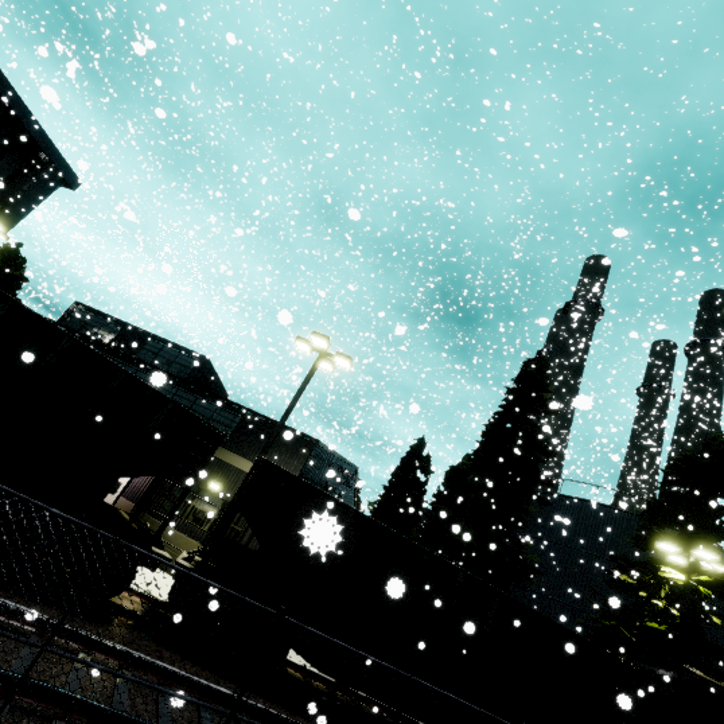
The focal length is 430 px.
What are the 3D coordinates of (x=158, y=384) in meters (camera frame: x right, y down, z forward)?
(-1.61, 0.19, 3.39)

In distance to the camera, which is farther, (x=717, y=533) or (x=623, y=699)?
(x=717, y=533)

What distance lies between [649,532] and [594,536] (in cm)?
666

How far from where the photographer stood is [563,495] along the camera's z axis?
88.4 feet

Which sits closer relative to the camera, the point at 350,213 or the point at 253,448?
the point at 350,213

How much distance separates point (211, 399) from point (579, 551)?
2236 cm

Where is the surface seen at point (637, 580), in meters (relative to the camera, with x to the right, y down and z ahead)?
(11.90, 9.56, 18.15)

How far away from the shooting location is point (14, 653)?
567 centimetres

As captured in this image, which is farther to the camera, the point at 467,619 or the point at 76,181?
the point at 76,181

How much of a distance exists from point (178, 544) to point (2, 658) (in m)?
13.7

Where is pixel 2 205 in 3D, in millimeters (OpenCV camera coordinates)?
(-19946, -8542, 24374)

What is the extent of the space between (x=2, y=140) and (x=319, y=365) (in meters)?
21.6

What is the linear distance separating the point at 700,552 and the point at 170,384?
80.7 ft

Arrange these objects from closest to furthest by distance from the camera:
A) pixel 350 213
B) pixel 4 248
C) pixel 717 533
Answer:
pixel 350 213 → pixel 717 533 → pixel 4 248

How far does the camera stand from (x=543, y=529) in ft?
86.7

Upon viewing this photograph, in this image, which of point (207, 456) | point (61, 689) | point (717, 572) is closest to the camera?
point (61, 689)

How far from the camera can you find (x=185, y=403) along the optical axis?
21668 millimetres

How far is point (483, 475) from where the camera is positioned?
24.4 metres

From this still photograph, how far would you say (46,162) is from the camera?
25.5 meters

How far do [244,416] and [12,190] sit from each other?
1882cm

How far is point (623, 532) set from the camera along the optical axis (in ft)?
79.5

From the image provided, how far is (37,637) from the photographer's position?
20.2ft

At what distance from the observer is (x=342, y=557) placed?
10517 millimetres
